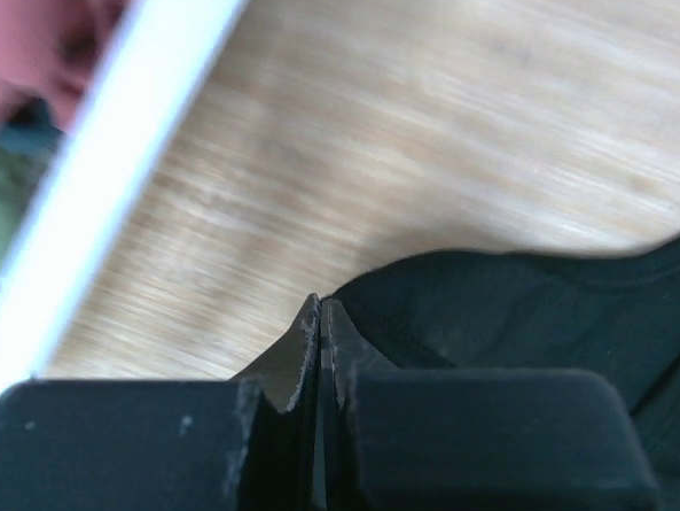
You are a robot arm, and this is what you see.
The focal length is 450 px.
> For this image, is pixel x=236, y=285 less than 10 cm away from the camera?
nope
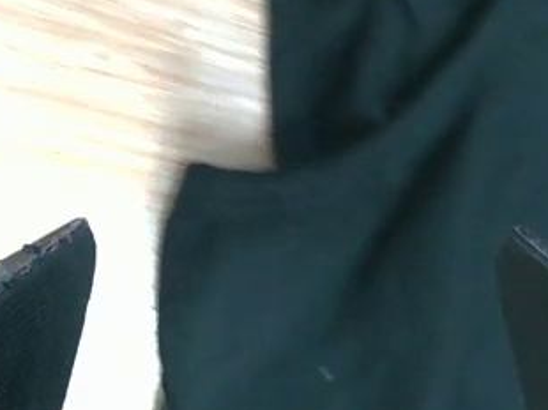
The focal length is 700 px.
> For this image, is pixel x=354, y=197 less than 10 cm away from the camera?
nope
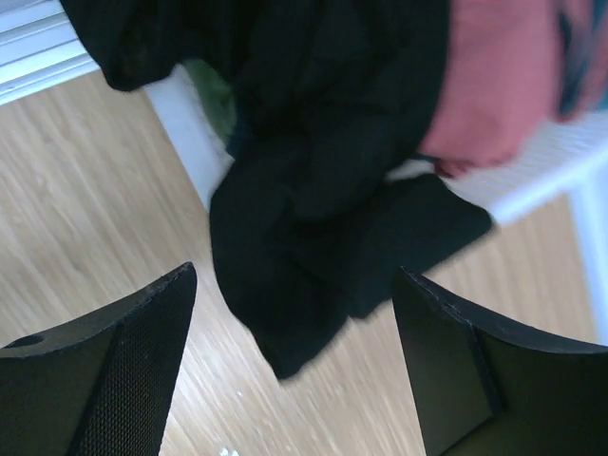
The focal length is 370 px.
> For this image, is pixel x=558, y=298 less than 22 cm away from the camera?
nope
